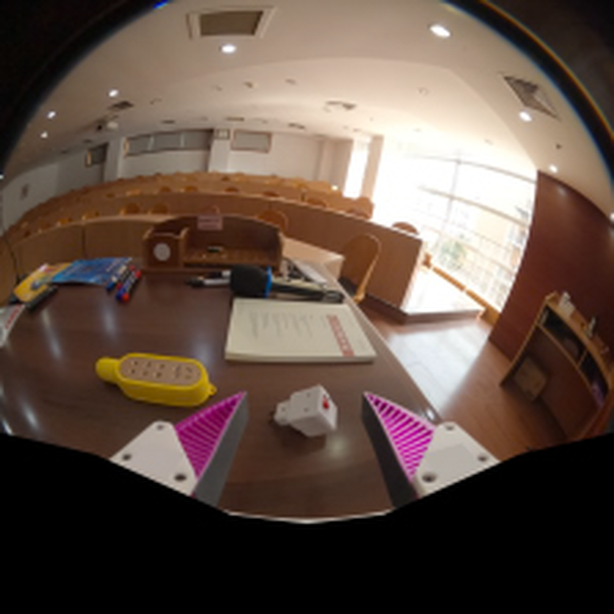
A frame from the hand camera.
Question: Can you tell me whether the point at (x=302, y=198) or the point at (x=138, y=250) is closer to the camera? Answer in JSON.
Answer: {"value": "point at (x=138, y=250)"}

Question: Which one's further back, the point at (x=154, y=319) or the point at (x=193, y=228)? Answer in JSON.
Answer: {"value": "point at (x=193, y=228)"}

Question: What's the depth of the point at (x=338, y=198) in this frame, in m? Answer in JSON.
Answer: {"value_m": 3.51}

Question: Estimate the real-world distance between the point at (x=154, y=319) and the point at (x=193, y=228). Report lengths in m. Answer in JSON.
Answer: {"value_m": 0.35}

Question: What is the distance between the camera and the point at (x=431, y=280), in m? Answer in JSON.
Answer: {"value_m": 3.72}

